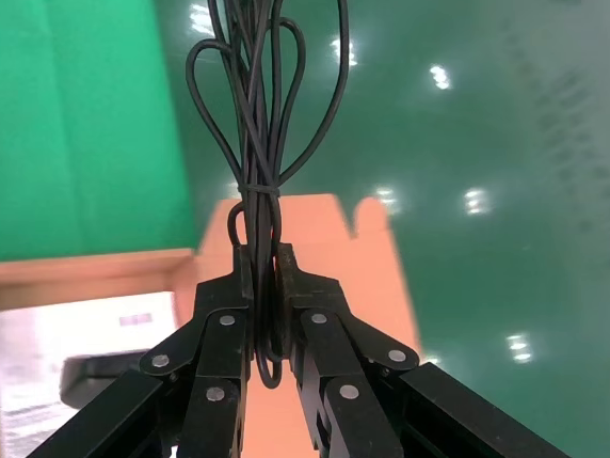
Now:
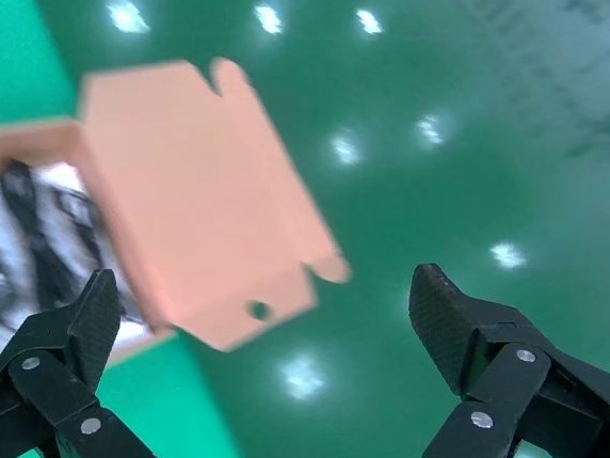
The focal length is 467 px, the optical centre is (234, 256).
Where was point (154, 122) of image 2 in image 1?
hidden
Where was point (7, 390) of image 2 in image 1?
on the gripper
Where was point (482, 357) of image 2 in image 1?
on the gripper
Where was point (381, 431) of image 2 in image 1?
out of view
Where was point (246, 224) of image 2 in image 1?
hidden
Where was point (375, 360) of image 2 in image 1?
out of view
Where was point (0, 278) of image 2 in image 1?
hidden
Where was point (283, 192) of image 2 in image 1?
hidden
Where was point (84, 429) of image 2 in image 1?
on the gripper
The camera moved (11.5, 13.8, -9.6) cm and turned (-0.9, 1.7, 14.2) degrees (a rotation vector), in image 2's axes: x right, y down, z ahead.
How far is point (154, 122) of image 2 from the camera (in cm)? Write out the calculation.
Same point in image 1: hidden, so can't triangulate
Depth by eye ≈ 52.1 cm
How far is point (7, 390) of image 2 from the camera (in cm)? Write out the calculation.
Same point in image 1: it moves with the camera, so can't triangulate
Depth by eye ≈ 9.9 cm
